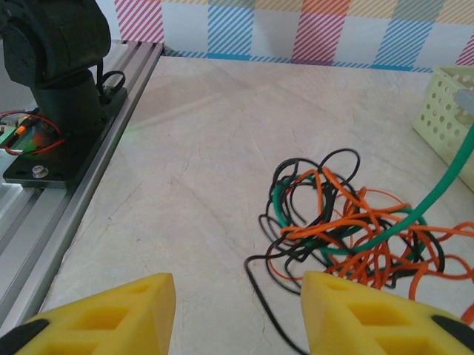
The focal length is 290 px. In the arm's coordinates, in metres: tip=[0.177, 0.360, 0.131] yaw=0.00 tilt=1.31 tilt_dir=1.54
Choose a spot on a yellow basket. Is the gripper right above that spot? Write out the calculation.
Yellow basket: at (443, 122)
Spot straight below the gripper: below the picture
Offset right in the picture ~ 0.254 m
Offset up in the picture ~ 0.254 m
Picture right, in the arm's axes = (cos(yaw), sin(yaw)) = (cos(0.00), sin(0.00)) = (1.000, 0.000)
Picture up, in the arm's axes = (-sin(yaw), cos(yaw)) = (0.000, 1.000)
Move = offset right * picture right + offset up * picture up = 0.254 * (1.000, 0.000) + 0.254 * (0.000, 1.000) = (0.254, 0.254) m
Target = tip + move = (0.177, 0.360) + (0.254, 0.254) = (0.431, 0.614) m
Distance to move = sqrt(0.254**2 + 0.254**2) = 0.359 m
Lined up (within 0.02 m)? 0.359 >= 0.02, so no
